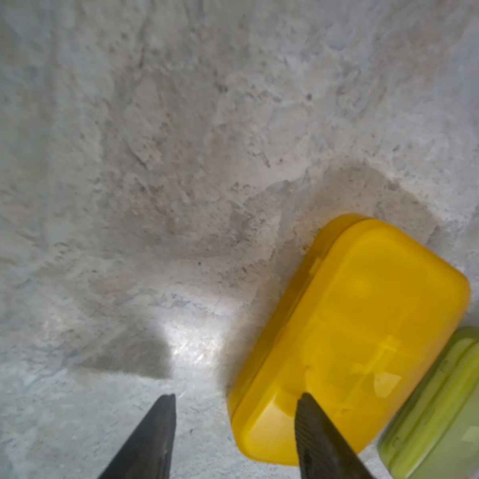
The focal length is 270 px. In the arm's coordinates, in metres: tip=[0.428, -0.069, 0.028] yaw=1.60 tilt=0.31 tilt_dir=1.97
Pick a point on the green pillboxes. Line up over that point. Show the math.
Green pillboxes: at (477, 398)
Where the gripper would land: (235, 400)
Error right in the image ≈ 0.125 m
Error up in the image ≈ -0.031 m
Image right, in the arm's axes = (cos(yaw), sin(yaw)) = (cos(1.60), sin(1.60)) = (-0.029, 1.000)
Image up, in the arm's axes = (-sin(yaw), cos(yaw)) = (-1.000, -0.029)
Move = error right × image right + error up × image up = 0.125 × (-0.029, 1.000) + (-0.031) × (-1.000, -0.029) = (0.027, 0.126) m
Goal = tip + move = (0.428, -0.069) + (0.027, 0.126) = (0.455, 0.057) m
Length of the move = √(0.027² + 0.126²) = 0.129 m
Lined up to begin with (within 0.02 m)? 0.129 ≥ 0.02, so no
